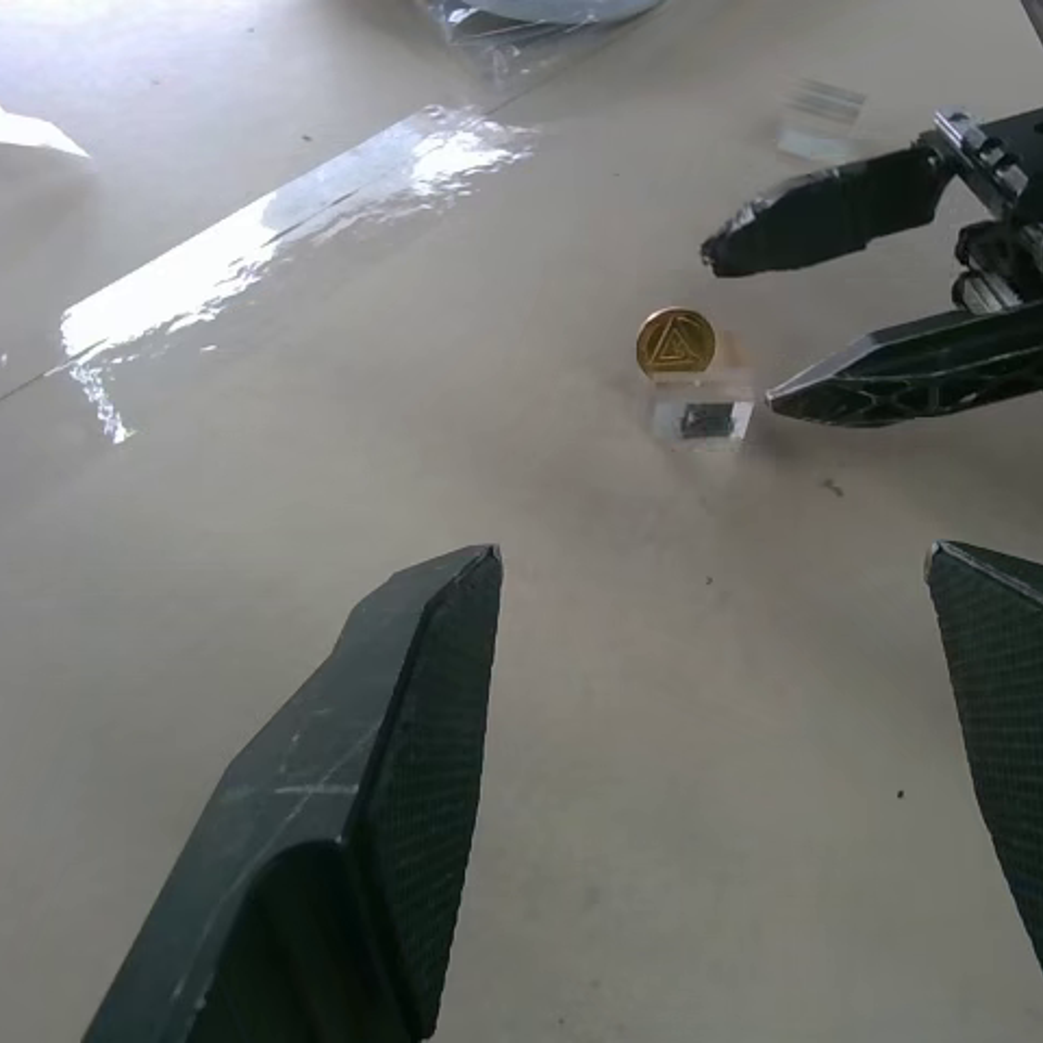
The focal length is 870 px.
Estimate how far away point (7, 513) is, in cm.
20.9
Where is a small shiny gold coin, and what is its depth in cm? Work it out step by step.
Location: (676, 337)
Opposite edges: (637, 342), (715, 342)
Apparent size = 715 − 637 = 78 px
Actual size ≈ 2.4 cm
Depth = focal length × actual size ÷ apparent size = 870 × 2.4 ÷ 78 = 26.8 cm
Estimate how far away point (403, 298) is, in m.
0.273
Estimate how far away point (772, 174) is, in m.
0.341
